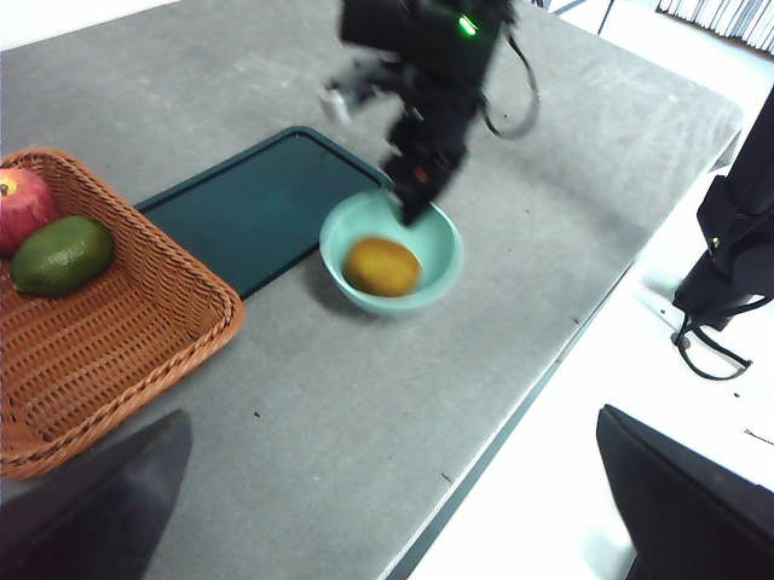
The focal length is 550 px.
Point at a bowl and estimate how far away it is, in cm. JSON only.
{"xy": [442, 248], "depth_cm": 52.5}
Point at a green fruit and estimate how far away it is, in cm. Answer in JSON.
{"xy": [61, 254], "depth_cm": 44.9}
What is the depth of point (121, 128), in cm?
64.9
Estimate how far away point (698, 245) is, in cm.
65.3
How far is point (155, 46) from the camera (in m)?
0.77
